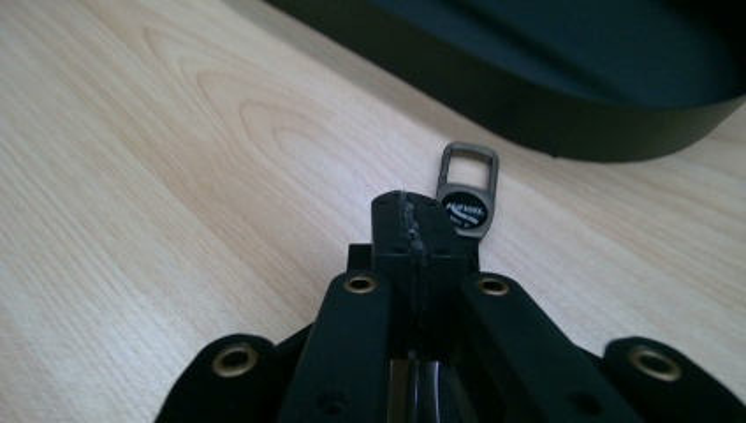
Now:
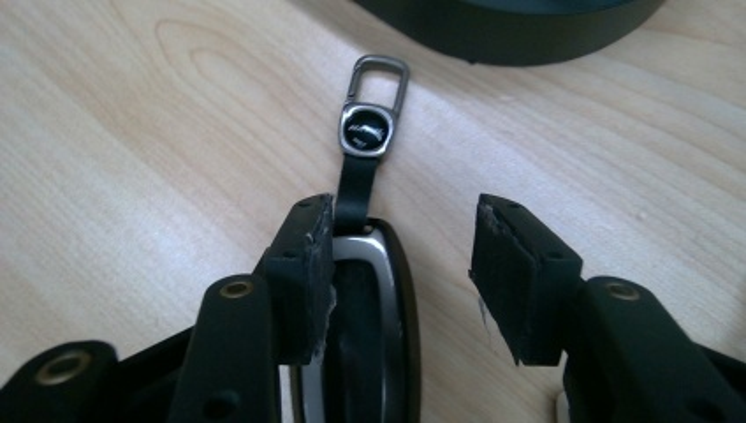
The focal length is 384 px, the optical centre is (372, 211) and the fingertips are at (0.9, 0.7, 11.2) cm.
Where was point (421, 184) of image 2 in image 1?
[519, 269]
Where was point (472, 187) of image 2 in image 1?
[573, 274]
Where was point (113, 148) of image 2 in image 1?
[178, 215]
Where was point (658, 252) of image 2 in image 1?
out of view
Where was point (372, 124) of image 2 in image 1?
[468, 204]
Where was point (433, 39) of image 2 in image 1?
[517, 133]
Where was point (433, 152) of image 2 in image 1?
[529, 237]
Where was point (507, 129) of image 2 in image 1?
[600, 218]
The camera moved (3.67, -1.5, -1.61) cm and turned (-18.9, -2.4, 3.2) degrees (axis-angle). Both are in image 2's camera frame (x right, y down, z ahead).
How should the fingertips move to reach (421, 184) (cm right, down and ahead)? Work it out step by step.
Match in image 1: (519, 269)
Lens distortion: small
With the camera's turn undone = (519, 269) rotated by (18.9, 2.4, -3.2) degrees = (539, 132)
Disparity in x = 539 - 421 = 118 px
Pixels from centre = 539 - 372 = 167 px
Depth = (focal length × move right - pixels from centre × move ahead) / disparity = (384 × 3.67 - 167 × (-1.61)) / 118 = (1409.28 - (-268.87)) / 118 = 1678.15 / 118 = 14.2 cm
Right of the camera = (x - centre x) × depth / focal length = (421 - 372) × 14.2 / 384 = 1.8 cm
Down from the camera = (y - centre y) × depth / focal length = (184 - 211) × 14.2 / 384 = -1.0 cm
From the fingertips = (right, down, depth) - fingertips = (1.8, -1.0, 14.2) - (0.9, 0.7, 11.2) = (0.9, -1.7, 3.0) cm
Between the fingers? no
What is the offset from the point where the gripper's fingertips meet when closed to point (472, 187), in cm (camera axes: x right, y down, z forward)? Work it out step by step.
Match in image 1: (573, 274)
Lens distortion: small
With the camera's turn undone = (573, 274) rotated by (18.9, 2.4, -3.2) degrees = (595, 134)
Disparity in x = 595 - 472 = 123 px
Pixels from centre = 595 - 372 = 223 px
Depth = (focal length × move right - pixels from centre × move ahead) / disparity = (384 × 3.67 - 223 × (-1.61)) / 123 = (1409.28 - (-359.03)) / 123 = 1768.31 / 123 = 14.4 cm
Right of the camera = (x - centre x) × depth / focal length = (472 - 372) × 14.4 / 384 = 3.8 cm
Down from the camera = (y - centre y) × depth / focal length = (187 - 211) × 14.4 / 384 = -0.9 cm
From the fingertips = (right, down, depth) - fingertips = (3.8, -0.9, 14.4) - (0.9, 0.7, 11.2) = (2.9, -1.6, 3.2) cm
Between the fingers? no
